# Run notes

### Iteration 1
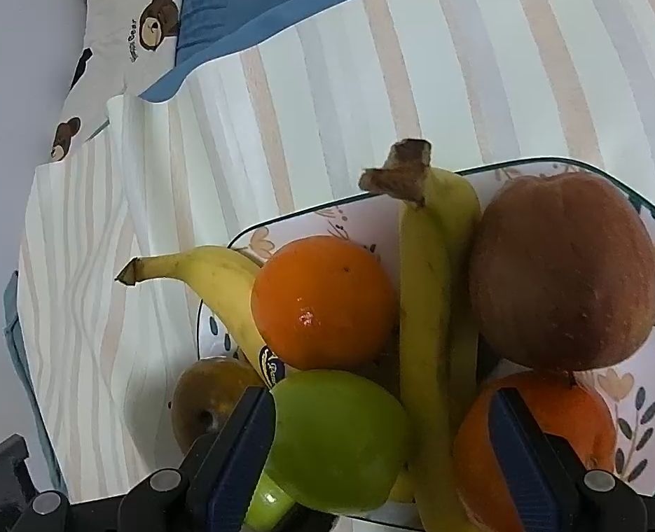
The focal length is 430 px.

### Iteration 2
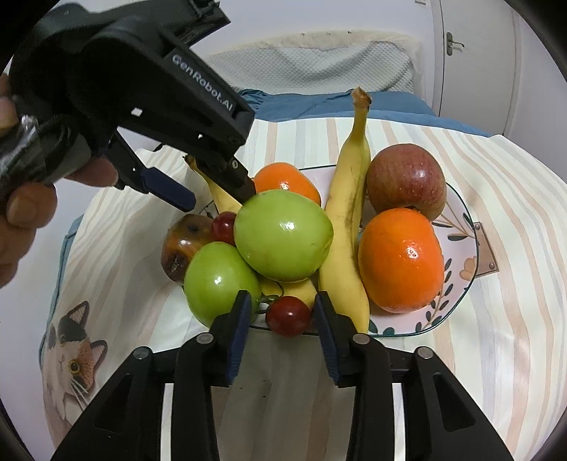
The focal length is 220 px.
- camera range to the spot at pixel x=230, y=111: 77 millimeters
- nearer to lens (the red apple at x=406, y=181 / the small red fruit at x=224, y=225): the red apple
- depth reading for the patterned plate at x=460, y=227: 131 millimeters
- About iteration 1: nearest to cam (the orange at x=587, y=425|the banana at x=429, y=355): the orange
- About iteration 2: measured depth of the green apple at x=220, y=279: 128 millimeters
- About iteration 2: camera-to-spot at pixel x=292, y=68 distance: 1104 millimeters
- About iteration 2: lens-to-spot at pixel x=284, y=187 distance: 167 millimeters
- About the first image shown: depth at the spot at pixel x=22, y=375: 778 millimeters
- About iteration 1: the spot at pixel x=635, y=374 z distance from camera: 130 millimeters
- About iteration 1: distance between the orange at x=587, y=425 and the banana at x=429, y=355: 65 millimeters
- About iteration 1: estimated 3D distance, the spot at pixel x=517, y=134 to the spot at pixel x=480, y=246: 74 millimeters
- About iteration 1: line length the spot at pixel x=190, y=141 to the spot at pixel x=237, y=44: 71 millimeters
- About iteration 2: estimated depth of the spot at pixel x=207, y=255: 136 millimeters
